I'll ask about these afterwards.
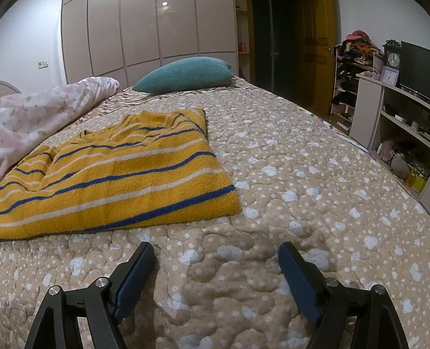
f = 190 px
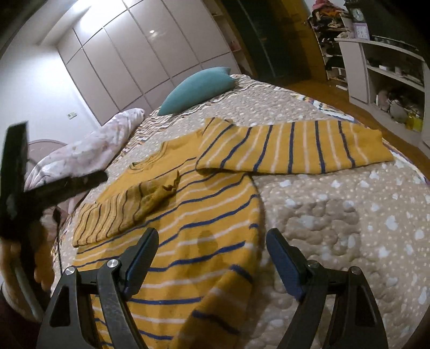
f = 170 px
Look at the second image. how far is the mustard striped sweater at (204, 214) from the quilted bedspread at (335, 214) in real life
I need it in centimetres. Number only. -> 14.8
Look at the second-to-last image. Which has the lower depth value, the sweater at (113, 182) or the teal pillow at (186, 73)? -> sweater
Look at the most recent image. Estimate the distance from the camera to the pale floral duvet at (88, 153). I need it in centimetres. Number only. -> 66.6
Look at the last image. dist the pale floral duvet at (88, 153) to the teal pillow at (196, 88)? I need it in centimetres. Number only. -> 63.2
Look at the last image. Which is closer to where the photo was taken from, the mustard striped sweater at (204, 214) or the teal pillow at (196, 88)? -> mustard striped sweater
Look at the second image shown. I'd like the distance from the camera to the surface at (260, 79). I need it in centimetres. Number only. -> 245.0
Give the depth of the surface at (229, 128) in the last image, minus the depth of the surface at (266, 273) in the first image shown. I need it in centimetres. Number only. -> 20.1
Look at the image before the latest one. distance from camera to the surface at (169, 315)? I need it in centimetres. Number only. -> 7.6
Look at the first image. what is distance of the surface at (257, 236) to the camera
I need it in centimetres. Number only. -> 11.5
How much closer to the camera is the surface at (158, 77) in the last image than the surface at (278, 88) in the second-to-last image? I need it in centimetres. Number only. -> 112.4
